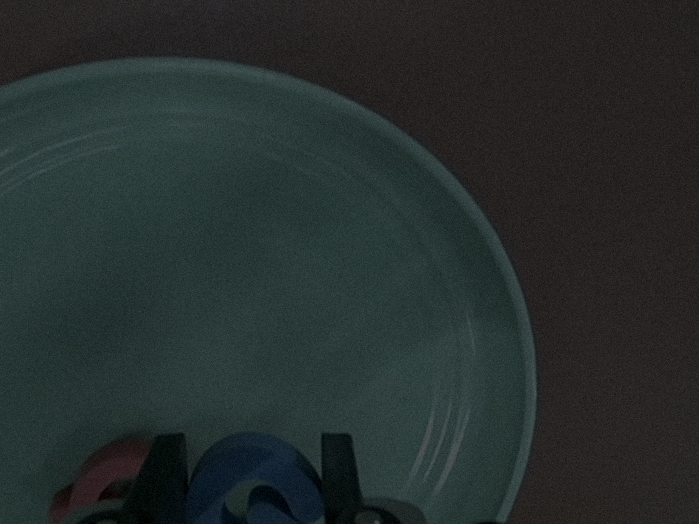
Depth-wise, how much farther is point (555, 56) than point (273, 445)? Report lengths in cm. Depth-wise, point (555, 56) exceeds point (273, 445) by 4.1 centimetres.
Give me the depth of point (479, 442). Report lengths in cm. The camera's distance to point (479, 442) comes out to 20.2 centimetres.
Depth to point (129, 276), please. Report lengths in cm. Seen from the camera, point (129, 276) lies at a depth of 17.5 centimetres.
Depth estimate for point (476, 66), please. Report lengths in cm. From the viewpoint of this photo, point (476, 66) is 18.4 centimetres away.
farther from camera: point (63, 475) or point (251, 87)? Comparing how far point (63, 475) and point (251, 87) are from the camera, the farther is point (63, 475).
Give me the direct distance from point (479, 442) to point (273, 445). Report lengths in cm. The distance of point (479, 442) from point (273, 445) is about 7.8 centimetres.
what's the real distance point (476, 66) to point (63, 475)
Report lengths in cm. The 3D distance between point (476, 66) and point (63, 475) comes to 16.7 centimetres.
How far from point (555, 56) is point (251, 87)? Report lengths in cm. The estimated distance from point (555, 56) to point (251, 87) is 9.3 centimetres.
